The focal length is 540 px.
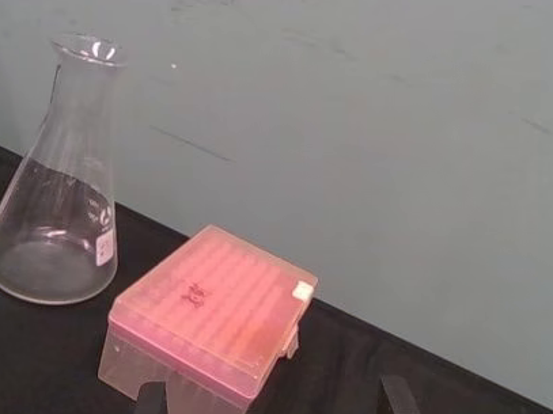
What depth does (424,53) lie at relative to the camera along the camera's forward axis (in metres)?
0.595

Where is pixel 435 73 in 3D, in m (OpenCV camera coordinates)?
(0.173, -0.146, 0.598)

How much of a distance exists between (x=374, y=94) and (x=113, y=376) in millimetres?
455

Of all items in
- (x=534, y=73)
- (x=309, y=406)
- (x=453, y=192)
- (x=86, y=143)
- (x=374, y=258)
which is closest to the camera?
(x=86, y=143)

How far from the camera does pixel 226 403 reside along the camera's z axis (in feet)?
0.848

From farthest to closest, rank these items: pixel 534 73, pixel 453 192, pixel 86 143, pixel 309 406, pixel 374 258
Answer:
1. pixel 374 258
2. pixel 453 192
3. pixel 534 73
4. pixel 309 406
5. pixel 86 143

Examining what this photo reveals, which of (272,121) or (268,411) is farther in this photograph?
(272,121)

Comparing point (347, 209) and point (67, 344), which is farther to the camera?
point (347, 209)

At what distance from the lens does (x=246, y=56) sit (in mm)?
654

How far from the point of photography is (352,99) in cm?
63.4

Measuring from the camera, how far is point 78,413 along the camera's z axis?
0.864 ft

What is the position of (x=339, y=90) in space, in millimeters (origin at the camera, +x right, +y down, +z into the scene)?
(73, -137, 635)

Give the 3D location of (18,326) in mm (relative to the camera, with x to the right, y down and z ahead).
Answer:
(-149, 69, 297)

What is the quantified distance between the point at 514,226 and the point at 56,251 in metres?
0.507

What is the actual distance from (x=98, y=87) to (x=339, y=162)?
1.364ft

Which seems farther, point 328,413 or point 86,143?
point 328,413

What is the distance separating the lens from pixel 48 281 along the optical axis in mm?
316

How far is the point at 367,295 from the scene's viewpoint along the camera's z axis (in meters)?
0.706

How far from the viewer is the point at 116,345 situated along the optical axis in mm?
268

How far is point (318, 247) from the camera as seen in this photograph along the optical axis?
70.6cm

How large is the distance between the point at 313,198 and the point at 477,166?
0.196 metres

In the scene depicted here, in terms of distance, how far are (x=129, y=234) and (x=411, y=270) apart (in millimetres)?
388

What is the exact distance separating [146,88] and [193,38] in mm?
98
